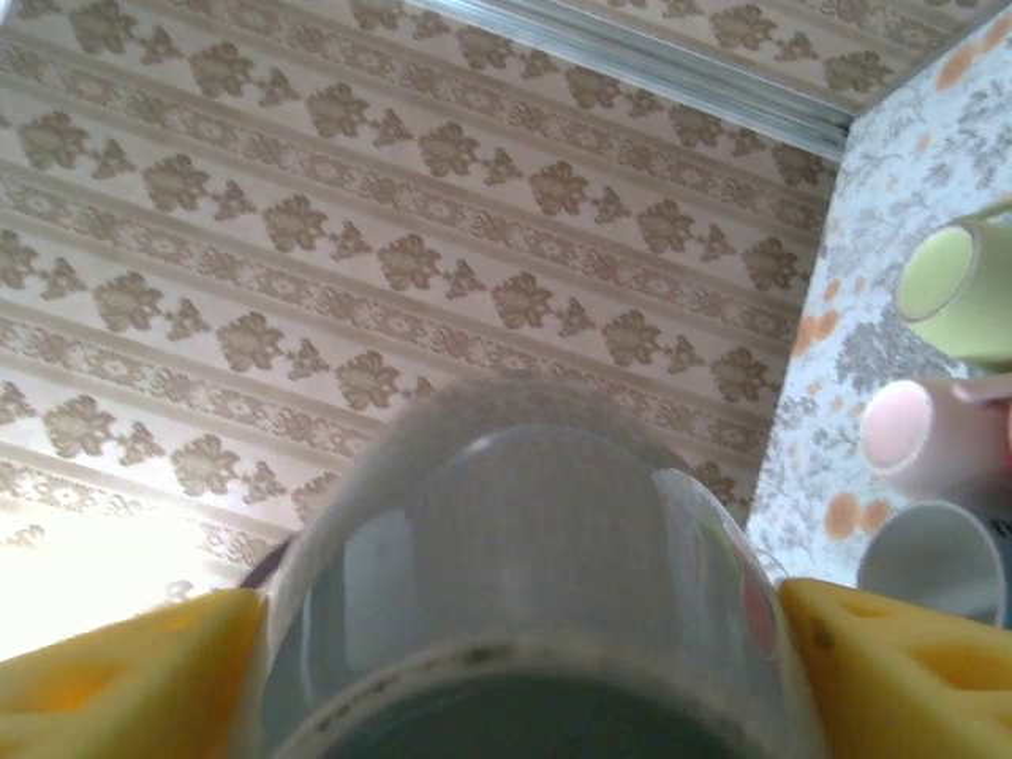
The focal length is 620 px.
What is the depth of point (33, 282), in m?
0.654
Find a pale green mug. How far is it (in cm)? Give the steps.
Pixel: (954, 288)
Opposite edges: (952, 222), (952, 356)
Apparent size = 356 - 222 = 134 px
True size ≈ 7.1 cm
Distance from the camera = focal length * true size / apparent size = 620 * 7.1 / 134 = 32.9 cm
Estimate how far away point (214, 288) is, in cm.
67.4
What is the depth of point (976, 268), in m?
0.299
